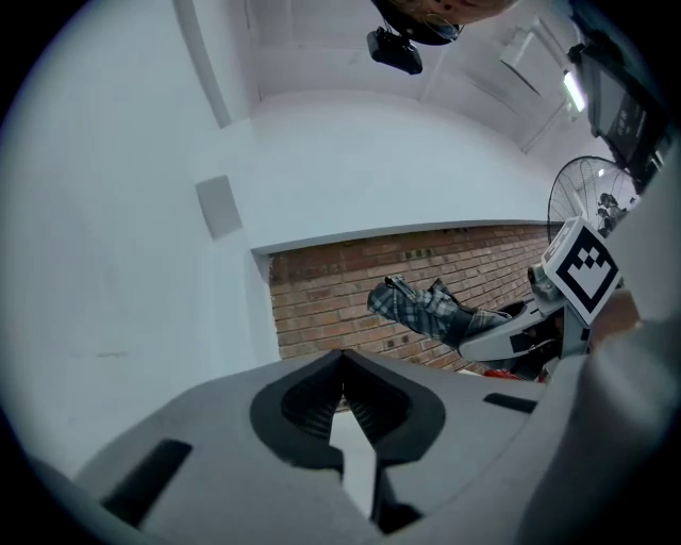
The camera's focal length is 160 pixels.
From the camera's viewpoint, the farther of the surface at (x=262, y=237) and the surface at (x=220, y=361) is the surface at (x=262, y=237).
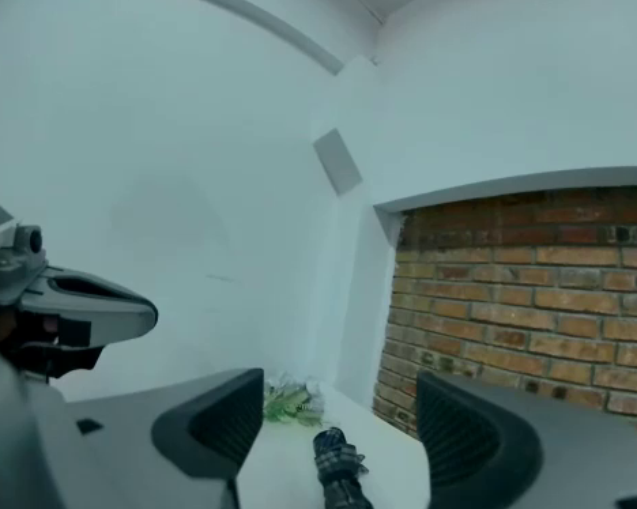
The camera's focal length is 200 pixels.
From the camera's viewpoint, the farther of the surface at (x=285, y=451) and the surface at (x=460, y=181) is the surface at (x=460, y=181).
